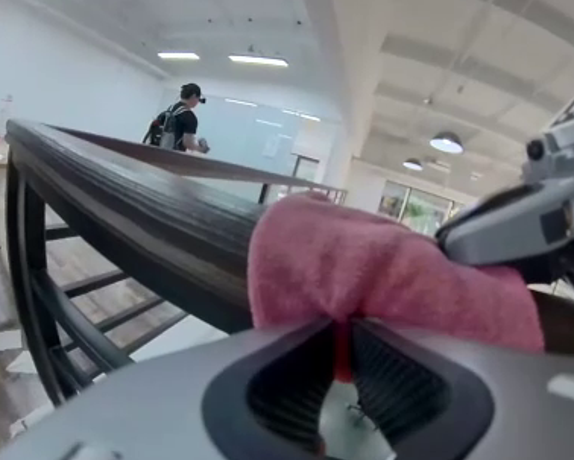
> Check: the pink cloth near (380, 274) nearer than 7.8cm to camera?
nope
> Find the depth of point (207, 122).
501cm
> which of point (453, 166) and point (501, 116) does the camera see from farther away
point (453, 166)
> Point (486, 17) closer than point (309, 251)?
nope
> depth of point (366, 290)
11cm
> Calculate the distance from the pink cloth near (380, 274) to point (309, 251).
4cm
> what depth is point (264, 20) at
317cm
